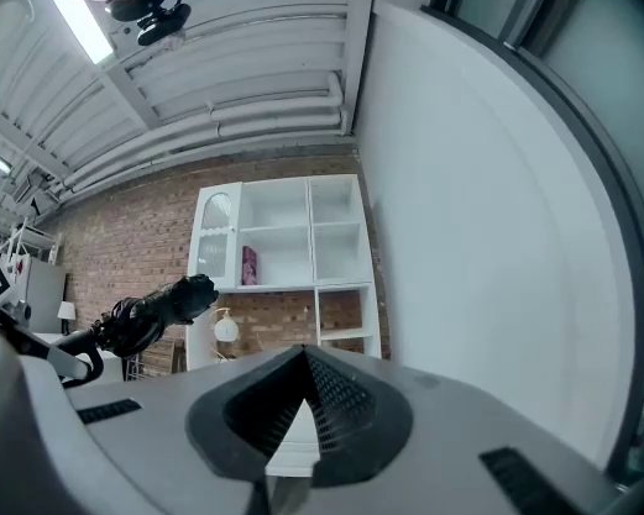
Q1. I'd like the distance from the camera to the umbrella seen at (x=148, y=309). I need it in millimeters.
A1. Approx. 209 millimeters

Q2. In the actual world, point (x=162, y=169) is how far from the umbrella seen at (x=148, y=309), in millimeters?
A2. Approx. 2161 millimeters

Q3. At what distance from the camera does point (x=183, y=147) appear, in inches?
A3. Approx. 53.0 inches

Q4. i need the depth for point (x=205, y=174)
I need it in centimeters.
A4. Approx. 145.8 centimeters

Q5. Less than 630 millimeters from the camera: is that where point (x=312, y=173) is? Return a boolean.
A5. False

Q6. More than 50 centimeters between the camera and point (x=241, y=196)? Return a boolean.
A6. True

